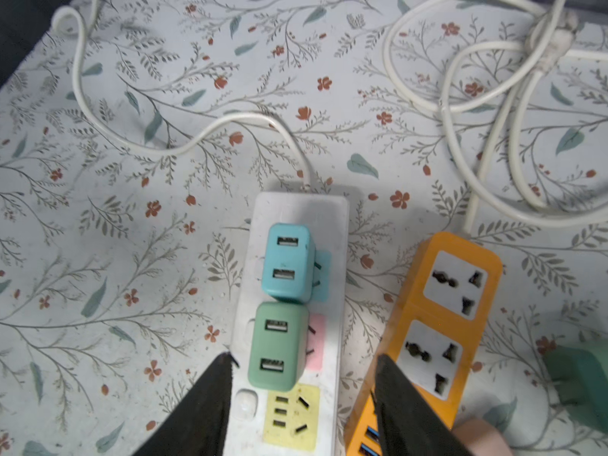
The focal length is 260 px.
What's the depth of pixel (259, 342) in this frame? Roughly is fine. Write numbers in words.
Five inches

What's the depth of pixel (580, 410) in this frame? Roughly is fine. Write numbers in words.
Six inches

What's the depth of pixel (328, 269) in this frame? Roughly is fine. Write numbers in words.
Seven inches

What's the depth of pixel (101, 420) in this frame? Roughly is fine. Write numbers in words.
Eight inches

What's the depth of pixel (226, 241) in this frame? Roughly is fine. Write numbers in words.
Nine inches

What's the depth of pixel (365, 173) in this frame? Roughly is fine. Write numbers in words.
Nine inches

Distance, pixel (580, 410) to pixel (315, 165)? Roughly is fine. Write numbers in words.
Ten inches

